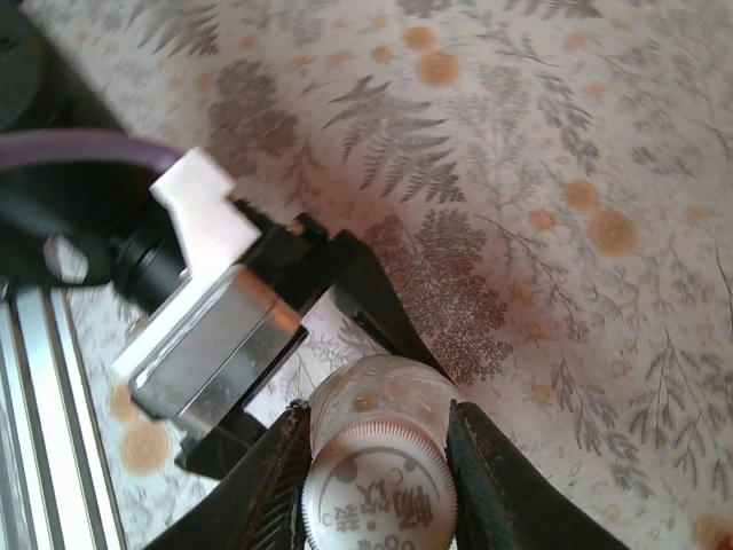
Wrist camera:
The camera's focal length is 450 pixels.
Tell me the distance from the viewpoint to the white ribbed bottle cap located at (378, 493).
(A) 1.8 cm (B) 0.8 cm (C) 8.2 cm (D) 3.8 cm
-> (C) 8.2 cm
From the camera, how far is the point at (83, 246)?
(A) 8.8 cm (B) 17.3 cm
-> (B) 17.3 cm
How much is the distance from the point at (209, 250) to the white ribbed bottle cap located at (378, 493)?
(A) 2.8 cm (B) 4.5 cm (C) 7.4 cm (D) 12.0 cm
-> (C) 7.4 cm
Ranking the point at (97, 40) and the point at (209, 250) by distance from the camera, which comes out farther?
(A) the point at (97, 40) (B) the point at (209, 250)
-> (A) the point at (97, 40)
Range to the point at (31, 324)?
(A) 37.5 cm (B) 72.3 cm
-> (A) 37.5 cm
